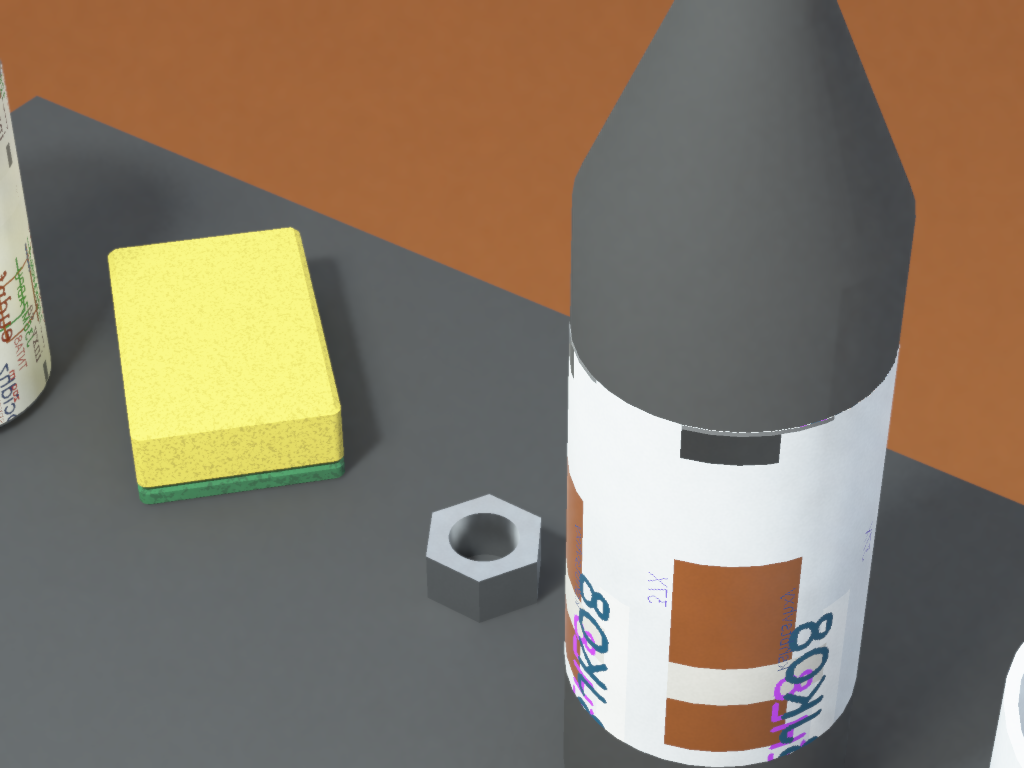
nearer of the nut seen at (488,579) and the spot at pixel (618,447) - The spot at pixel (618,447).
lens-to-sponge seen at (224,366) distance - 28.5 in.
camera-nearest of the spot at pixel (36,718) and the spot at pixel (899,425) - The spot at pixel (36,718).
